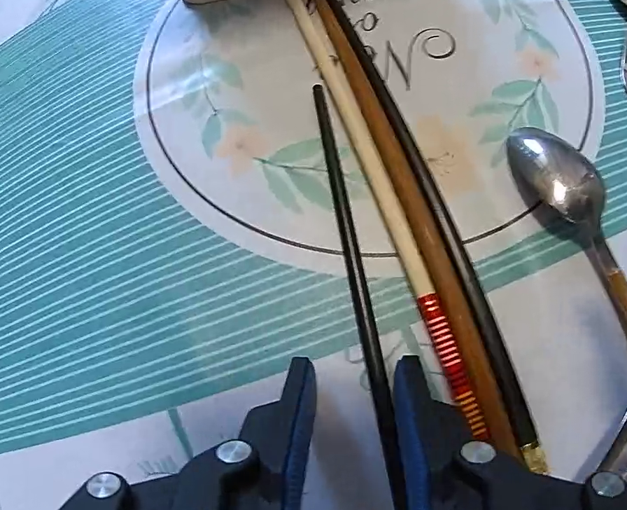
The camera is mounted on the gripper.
The spot at (x=368, y=140) is at a depth of 14.7 cm.
In this photo, of the spot at (x=178, y=57) and the spot at (x=581, y=284), the more distant one is the spot at (x=178, y=57).
The direct distance between the spot at (x=368, y=140) and the spot at (x=246, y=284) works out to 6.5 cm.
Measured from the camera, the spot at (x=474, y=492) is 7.0 cm away.
Along the camera's viewing axis, the spot at (x=427, y=190) is 13.8 cm out.
The spot at (x=246, y=284) is at a depth of 14.0 cm.
